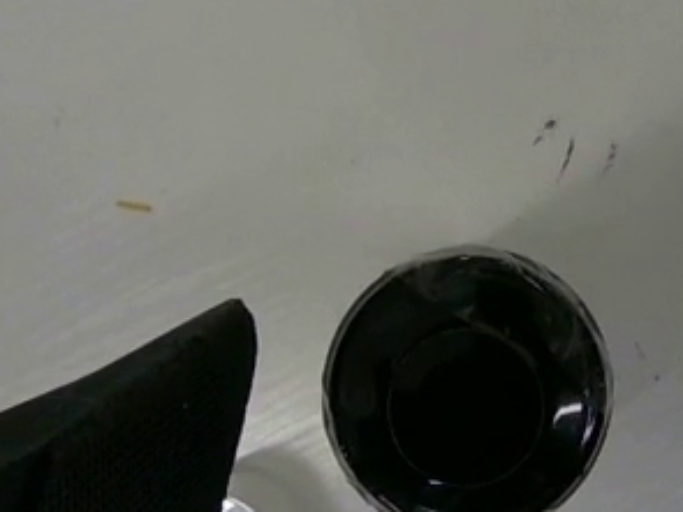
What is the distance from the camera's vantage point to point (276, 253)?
0.29 m

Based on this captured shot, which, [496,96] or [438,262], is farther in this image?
[496,96]

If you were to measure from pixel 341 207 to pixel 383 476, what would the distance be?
0.13 m

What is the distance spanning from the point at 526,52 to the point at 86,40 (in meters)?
0.14

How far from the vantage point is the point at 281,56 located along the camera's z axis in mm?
301

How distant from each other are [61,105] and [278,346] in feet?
0.34

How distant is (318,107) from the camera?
298 mm

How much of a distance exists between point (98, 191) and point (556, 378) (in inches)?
7.31

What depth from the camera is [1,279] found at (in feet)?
1.00

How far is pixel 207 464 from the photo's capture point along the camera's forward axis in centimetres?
13.5

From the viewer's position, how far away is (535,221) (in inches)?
11.24

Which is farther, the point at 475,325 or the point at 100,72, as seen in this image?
the point at 100,72

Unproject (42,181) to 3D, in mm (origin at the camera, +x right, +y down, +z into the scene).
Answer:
(-93, -24, 307)

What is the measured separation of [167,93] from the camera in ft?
1.00

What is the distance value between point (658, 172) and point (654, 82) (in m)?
0.03

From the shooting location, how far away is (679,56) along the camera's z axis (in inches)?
11.20

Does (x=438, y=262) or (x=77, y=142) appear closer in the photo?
(x=438, y=262)

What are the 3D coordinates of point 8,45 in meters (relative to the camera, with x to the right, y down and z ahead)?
(-0.106, -0.069, 0.313)

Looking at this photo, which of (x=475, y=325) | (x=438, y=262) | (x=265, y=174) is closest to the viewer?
(x=475, y=325)

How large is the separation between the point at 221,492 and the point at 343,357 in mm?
45

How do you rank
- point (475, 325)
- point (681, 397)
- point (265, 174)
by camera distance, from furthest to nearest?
point (265, 174) > point (681, 397) > point (475, 325)

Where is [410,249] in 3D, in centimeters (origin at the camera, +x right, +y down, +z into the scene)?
(2.2, -0.2, 29.0)

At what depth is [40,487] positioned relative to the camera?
0.09 meters
